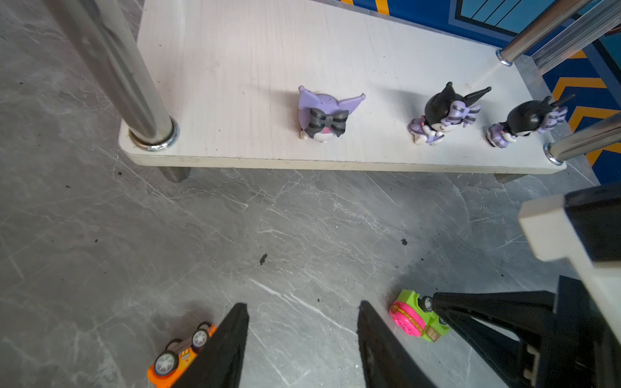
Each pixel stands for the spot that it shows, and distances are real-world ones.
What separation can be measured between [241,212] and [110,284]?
0.114 m

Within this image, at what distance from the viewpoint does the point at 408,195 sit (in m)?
0.285

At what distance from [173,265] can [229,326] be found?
0.471 feet

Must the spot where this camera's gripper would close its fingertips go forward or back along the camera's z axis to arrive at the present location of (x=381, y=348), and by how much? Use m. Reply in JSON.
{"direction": "back", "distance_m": 0.023}

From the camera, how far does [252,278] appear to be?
0.203 m

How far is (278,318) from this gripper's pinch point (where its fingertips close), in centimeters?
12.2

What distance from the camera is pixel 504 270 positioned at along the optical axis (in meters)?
0.287

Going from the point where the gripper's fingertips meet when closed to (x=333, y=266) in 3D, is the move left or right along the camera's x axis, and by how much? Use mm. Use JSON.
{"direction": "right", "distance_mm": 33}

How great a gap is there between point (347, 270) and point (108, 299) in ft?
0.682

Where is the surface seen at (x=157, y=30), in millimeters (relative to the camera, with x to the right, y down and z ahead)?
(-125, -128, 187)

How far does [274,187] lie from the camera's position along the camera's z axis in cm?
23.8

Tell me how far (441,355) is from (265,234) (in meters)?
0.219

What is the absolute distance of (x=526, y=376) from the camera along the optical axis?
0.150 m

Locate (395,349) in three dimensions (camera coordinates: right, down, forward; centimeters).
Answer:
(2.9, 4.6, 6.7)

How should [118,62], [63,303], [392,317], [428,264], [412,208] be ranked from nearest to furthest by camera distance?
[118,62]
[63,303]
[392,317]
[428,264]
[412,208]

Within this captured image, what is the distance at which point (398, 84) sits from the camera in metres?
0.250

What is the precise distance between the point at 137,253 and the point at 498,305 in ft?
0.963

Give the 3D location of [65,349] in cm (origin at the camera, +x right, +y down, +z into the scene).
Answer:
(-17.0, 10.7, 15.6)

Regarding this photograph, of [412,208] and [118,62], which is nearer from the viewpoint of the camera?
[118,62]

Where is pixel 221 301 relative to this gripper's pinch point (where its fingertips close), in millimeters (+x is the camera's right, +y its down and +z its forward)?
(-70, 41, 96)

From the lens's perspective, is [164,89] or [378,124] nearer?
[164,89]

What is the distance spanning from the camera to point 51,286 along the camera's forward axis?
0.164 metres

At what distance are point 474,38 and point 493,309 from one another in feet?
1.976

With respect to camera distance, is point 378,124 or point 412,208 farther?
point 412,208

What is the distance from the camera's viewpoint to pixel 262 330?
0.192 m

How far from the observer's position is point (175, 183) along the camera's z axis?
0.212m

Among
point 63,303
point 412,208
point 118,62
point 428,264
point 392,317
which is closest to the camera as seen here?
point 118,62
